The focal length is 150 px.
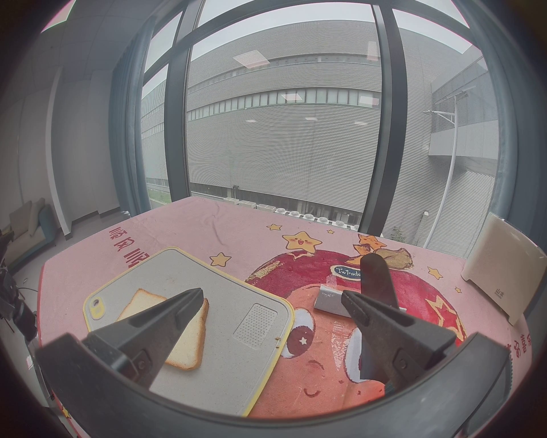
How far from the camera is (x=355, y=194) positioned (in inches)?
28.05

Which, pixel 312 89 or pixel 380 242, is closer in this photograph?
pixel 380 242

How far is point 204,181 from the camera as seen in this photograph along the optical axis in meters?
1.17

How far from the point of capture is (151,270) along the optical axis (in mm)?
194

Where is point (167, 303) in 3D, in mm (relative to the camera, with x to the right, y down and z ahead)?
(-56, 44, 61)

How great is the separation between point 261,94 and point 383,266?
3.243 ft

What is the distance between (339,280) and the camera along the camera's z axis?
0.21m

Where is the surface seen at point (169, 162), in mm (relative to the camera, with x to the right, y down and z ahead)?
(-857, -471, 1029)

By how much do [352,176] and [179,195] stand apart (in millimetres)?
1348

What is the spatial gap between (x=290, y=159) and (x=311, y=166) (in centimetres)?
12.8

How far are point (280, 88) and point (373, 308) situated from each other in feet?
3.20

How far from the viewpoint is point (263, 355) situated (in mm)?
113

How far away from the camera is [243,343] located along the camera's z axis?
12.3 centimetres

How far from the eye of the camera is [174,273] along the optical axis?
0.651 feet

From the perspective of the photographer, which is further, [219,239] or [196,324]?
[219,239]

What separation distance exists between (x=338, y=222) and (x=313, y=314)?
72.9 cm

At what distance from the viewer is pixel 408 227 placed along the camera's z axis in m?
0.60

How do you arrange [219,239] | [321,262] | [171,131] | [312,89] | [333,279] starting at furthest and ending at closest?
1. [171,131]
2. [312,89]
3. [219,239]
4. [321,262]
5. [333,279]

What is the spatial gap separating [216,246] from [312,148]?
693mm

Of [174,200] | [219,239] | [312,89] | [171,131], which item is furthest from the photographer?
[174,200]

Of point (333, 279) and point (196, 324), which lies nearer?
point (196, 324)

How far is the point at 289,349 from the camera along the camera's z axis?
0.402ft

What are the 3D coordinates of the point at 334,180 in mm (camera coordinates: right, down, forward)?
(324, -201, 739)
